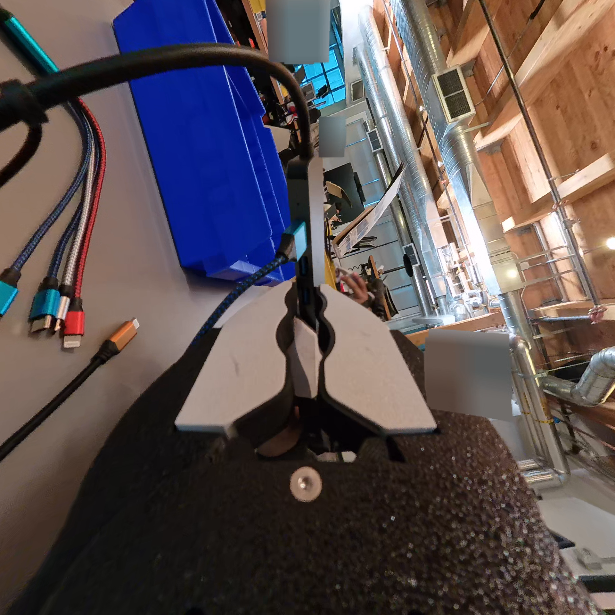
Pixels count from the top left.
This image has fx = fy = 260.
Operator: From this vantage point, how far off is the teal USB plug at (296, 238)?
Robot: 11.4 centimeters or so.
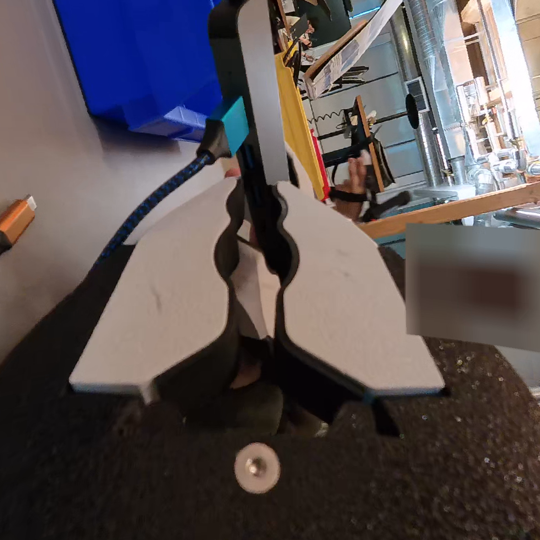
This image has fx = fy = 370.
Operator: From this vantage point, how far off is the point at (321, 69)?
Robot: 101.9 centimeters or so.
